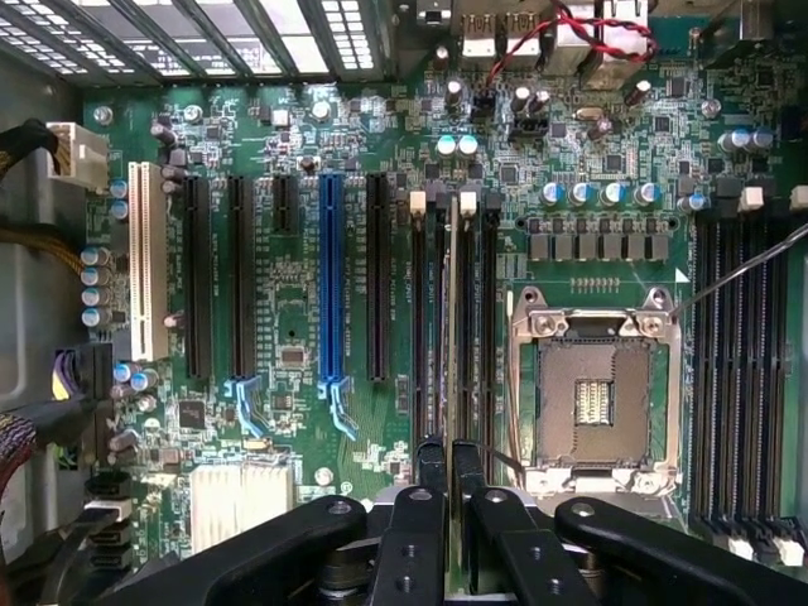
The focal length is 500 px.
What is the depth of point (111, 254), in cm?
22.5
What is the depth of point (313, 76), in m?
0.216
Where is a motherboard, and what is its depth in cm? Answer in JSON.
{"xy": [341, 274], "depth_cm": 21.9}
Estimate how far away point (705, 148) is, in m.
0.214
